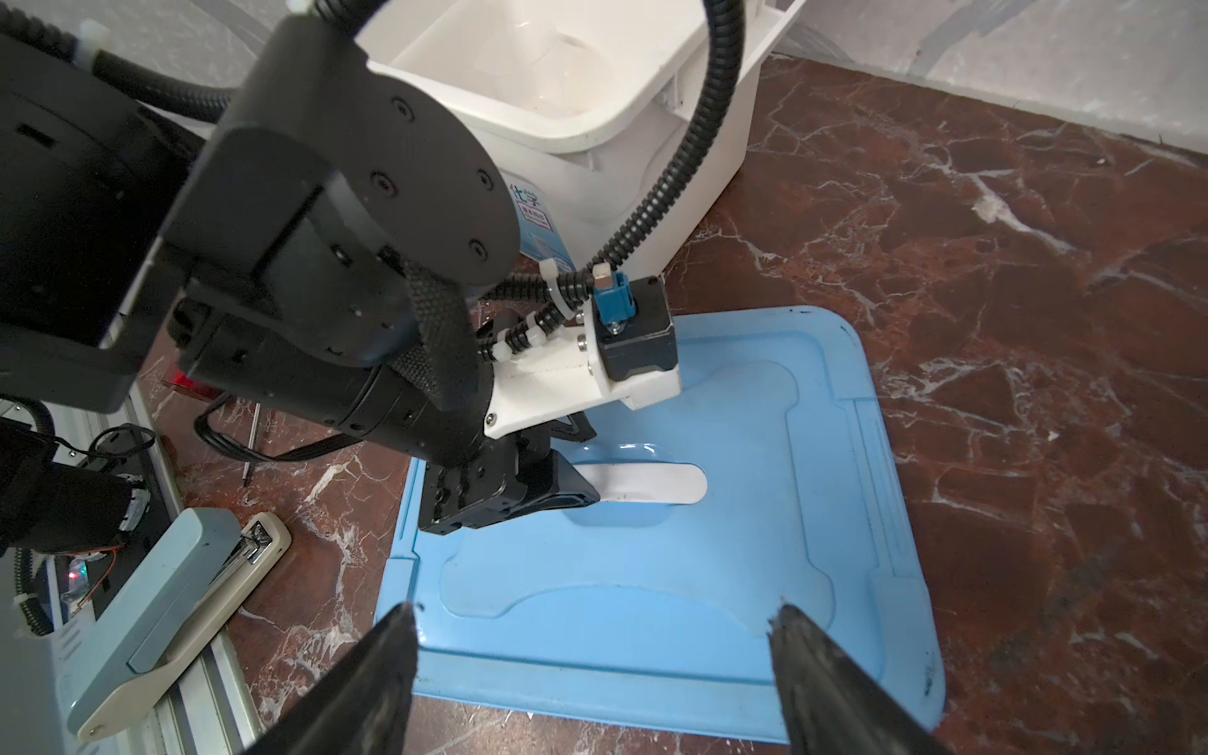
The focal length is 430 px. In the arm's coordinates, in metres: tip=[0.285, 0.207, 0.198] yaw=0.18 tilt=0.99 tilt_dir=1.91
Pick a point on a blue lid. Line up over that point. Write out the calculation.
Blue lid: pixel (598, 611)
Where the gripper would land: (659, 625)
Error right in the picture ~ -0.036 m
Error up in the picture ~ 0.008 m
Picture right, in the arm's axes = (cos(yaw), sin(yaw)) = (cos(0.18), sin(0.18)) = (0.984, 0.179)
Picture up, in the arm's axes = (-sin(yaw), cos(yaw)) = (-0.179, 0.984)
Move = error right * picture right + error up * picture up = -0.036 * (0.984, 0.179) + 0.008 * (-0.179, 0.984) = (-0.037, 0.001) m
Goal = tip + move = (0.285, 0.207) + (-0.037, 0.001) = (0.248, 0.208) m
Length of the move = sqrt((-0.037)**2 + 0.001**2) = 0.037 m
Lined up to begin with (within 0.02 m)? 0.037 >= 0.02, so no
